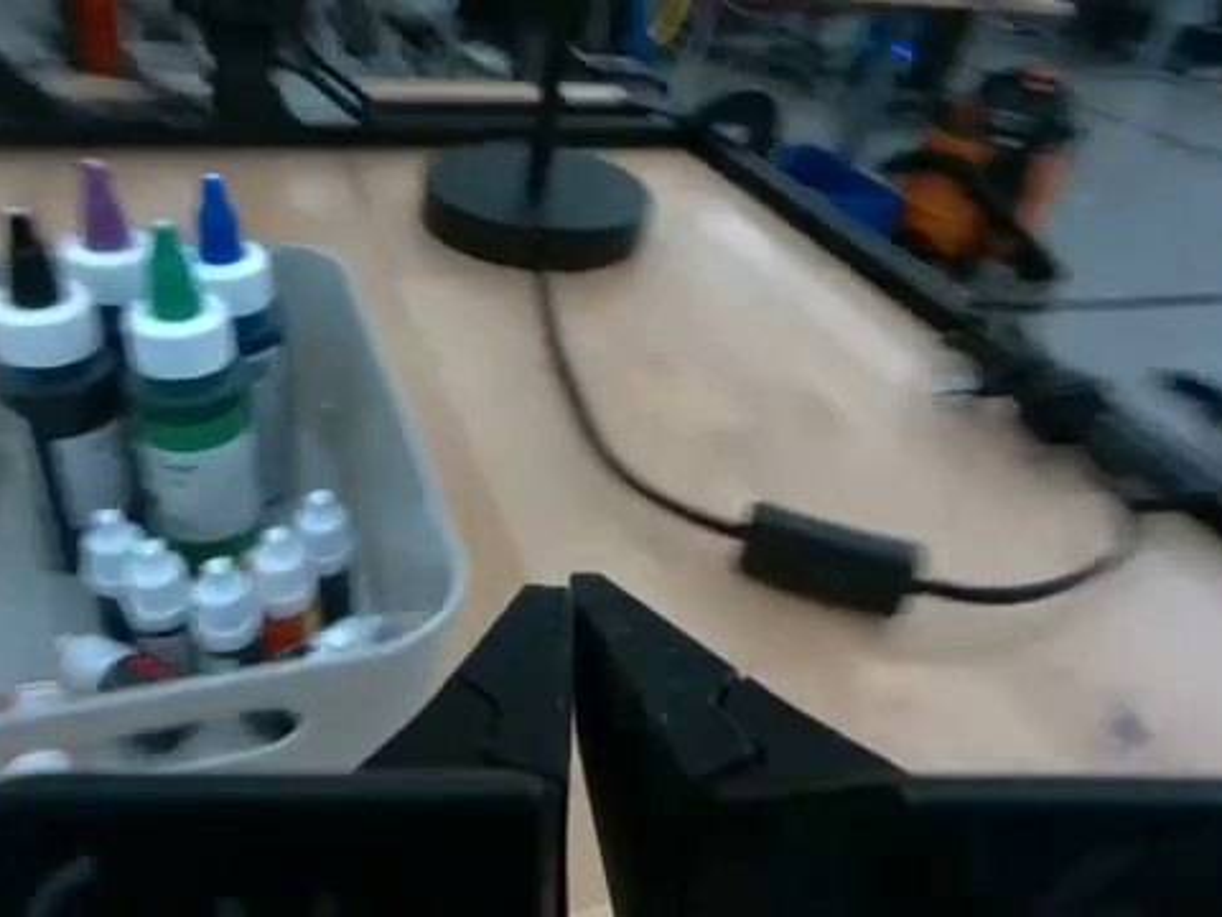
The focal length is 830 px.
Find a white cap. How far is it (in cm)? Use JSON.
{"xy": [225, 625], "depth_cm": 22.3}
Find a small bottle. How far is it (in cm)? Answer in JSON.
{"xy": [322, 518], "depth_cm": 24.4}
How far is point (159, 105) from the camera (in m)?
0.597
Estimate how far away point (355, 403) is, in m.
0.292
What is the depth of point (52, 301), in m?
0.228
